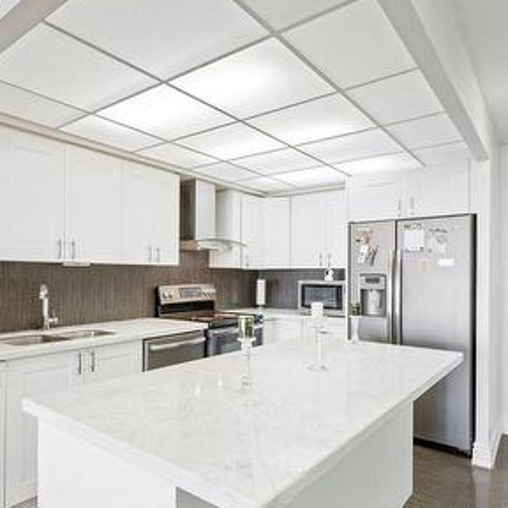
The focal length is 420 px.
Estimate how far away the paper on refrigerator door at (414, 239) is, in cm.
344.5
